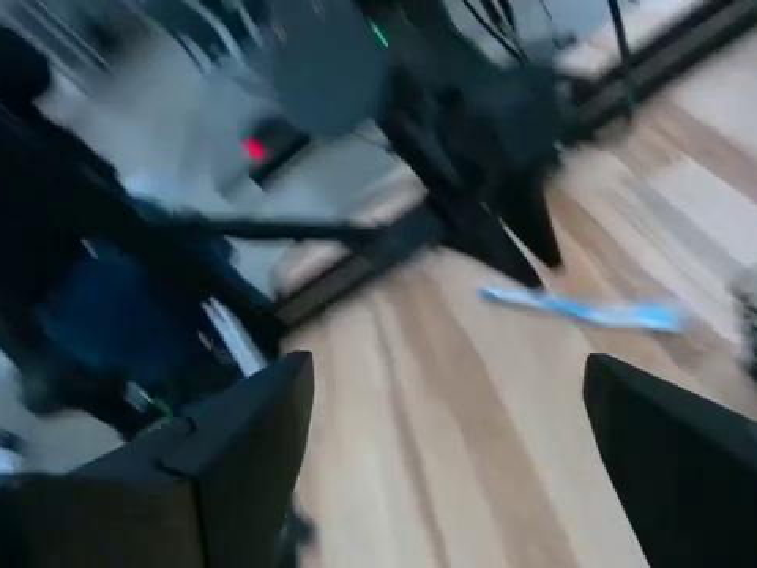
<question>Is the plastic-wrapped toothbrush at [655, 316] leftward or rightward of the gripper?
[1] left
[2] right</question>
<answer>2</answer>
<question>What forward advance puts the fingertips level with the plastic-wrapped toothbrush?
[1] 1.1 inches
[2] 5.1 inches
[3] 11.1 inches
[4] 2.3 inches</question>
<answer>3</answer>
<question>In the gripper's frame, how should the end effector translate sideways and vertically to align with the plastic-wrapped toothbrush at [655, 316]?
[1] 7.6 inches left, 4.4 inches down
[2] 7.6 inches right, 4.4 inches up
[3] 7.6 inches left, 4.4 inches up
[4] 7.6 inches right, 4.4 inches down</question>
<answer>4</answer>
